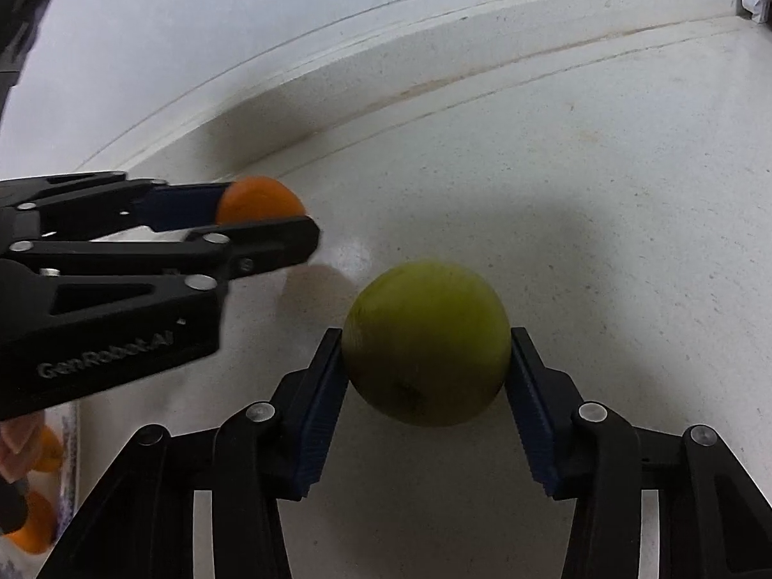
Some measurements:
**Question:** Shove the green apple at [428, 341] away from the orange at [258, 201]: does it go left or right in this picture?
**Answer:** Right

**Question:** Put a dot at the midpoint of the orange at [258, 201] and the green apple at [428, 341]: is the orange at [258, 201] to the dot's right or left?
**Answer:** Left

